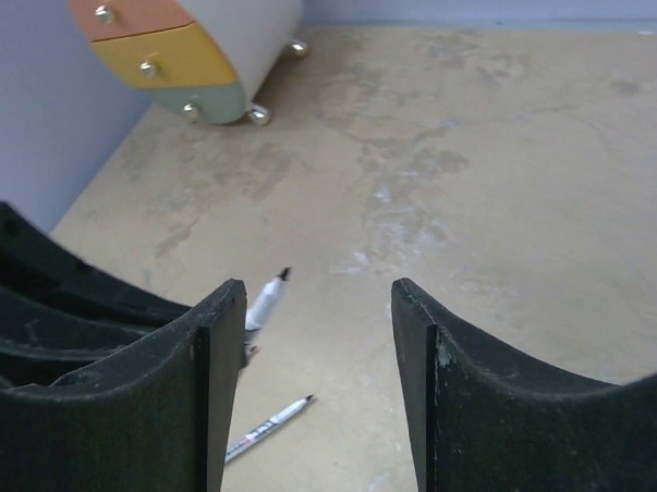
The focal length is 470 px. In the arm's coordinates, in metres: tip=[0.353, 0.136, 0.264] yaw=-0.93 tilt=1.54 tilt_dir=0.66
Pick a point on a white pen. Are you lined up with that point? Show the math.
White pen: at (238, 447)
Where the gripper would land if it went straight down: (484, 446)
Error right in the image: about -0.209 m
Error up in the image: about 0.019 m
Image right, in the arm's axes = (cos(yaw), sin(yaw)) = (cos(-0.93), sin(-0.93)) = (0.598, -0.802)
Image up, in the arm's axes = (-sin(yaw), cos(yaw)) = (0.802, 0.598)
Move = error right * image right + error up * image up = -0.209 * (0.598, -0.802) + 0.019 * (0.802, 0.598) = (-0.110, 0.179) m
Goal = tip + move = (0.353, 0.136) + (-0.110, 0.179) = (0.243, 0.315) m
Length of the move = sqrt((-0.110)^2 + 0.179^2) = 0.210 m
Lined up (within 0.02 m)? 0.210 >= 0.02, so no
